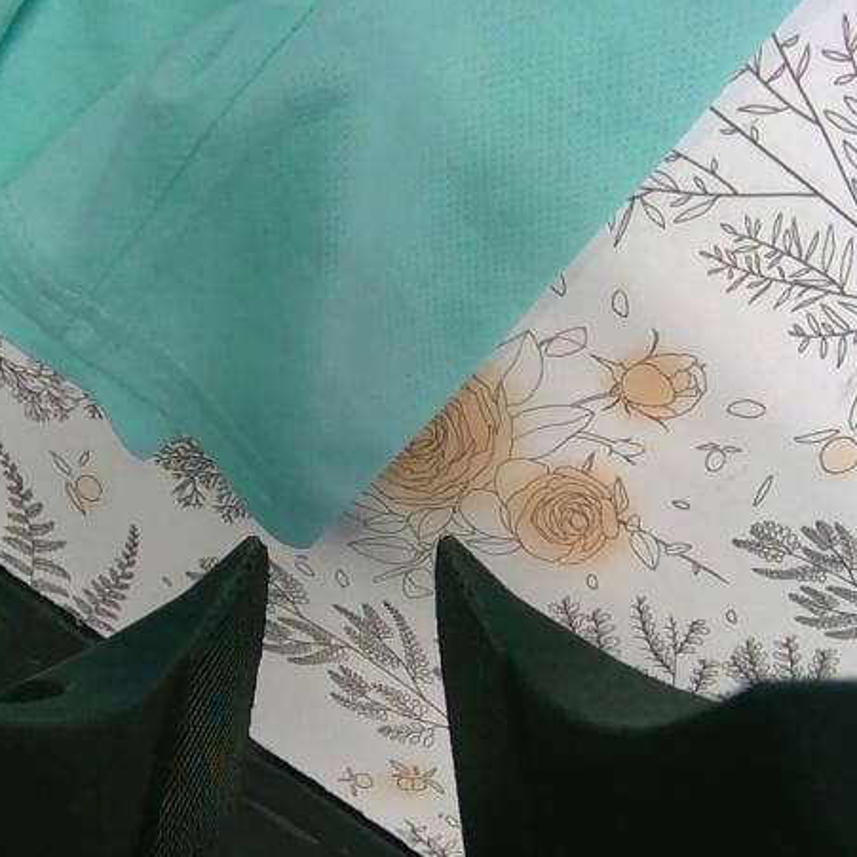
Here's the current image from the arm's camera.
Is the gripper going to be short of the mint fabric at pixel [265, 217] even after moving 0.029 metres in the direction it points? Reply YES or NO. YES
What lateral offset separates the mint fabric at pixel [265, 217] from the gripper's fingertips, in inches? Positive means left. 0.7
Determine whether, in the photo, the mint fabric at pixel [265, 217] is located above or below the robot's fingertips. above
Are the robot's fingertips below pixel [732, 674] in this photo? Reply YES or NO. NO
